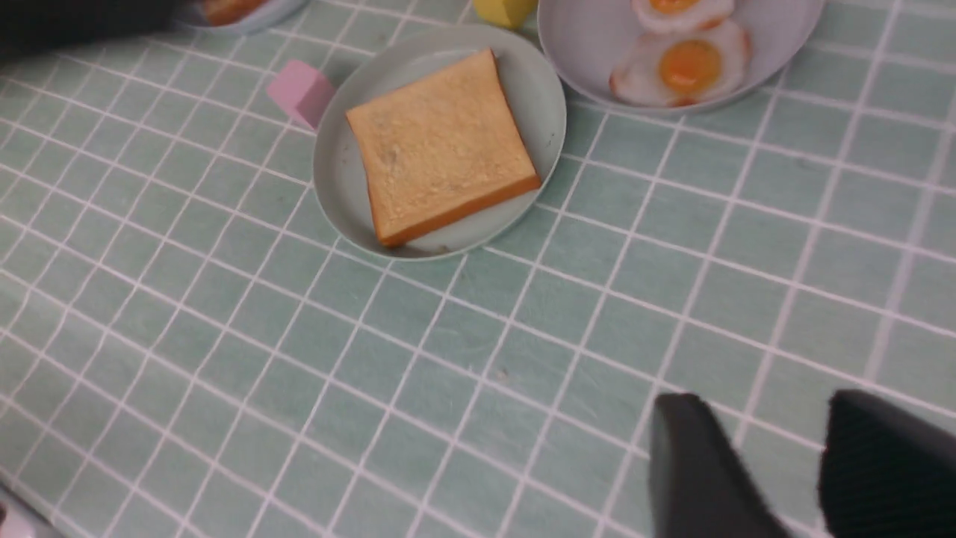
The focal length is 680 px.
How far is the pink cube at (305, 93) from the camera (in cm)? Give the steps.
True size ≈ 4.4 cm
Endpoints: (279, 73), (324, 109)
Size in the image = √((324 - 279)² + (109 - 73)²) = 58 px
Depth = focal length · true size / size in the image = 680 · 4.4 / 58 = 51.6 cm
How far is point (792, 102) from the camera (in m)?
0.427
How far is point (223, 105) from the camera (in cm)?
58.6
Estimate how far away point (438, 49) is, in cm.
52.5
